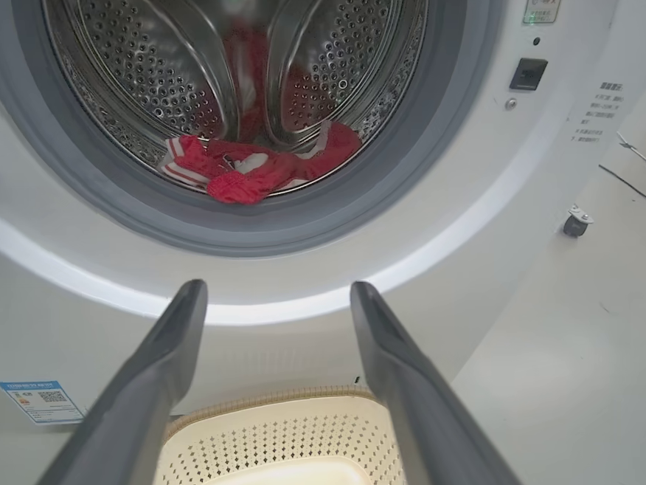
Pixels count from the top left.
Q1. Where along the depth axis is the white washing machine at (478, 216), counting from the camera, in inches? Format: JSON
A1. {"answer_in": 12.5}

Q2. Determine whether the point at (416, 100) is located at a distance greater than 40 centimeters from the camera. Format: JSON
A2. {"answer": false}

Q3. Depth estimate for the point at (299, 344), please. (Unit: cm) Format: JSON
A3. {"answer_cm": 38.6}

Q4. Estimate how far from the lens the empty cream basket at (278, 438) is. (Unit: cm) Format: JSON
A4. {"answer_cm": 41.1}

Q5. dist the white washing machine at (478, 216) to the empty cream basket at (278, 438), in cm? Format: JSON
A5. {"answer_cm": 32.2}

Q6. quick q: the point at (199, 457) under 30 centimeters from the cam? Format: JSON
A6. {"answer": false}

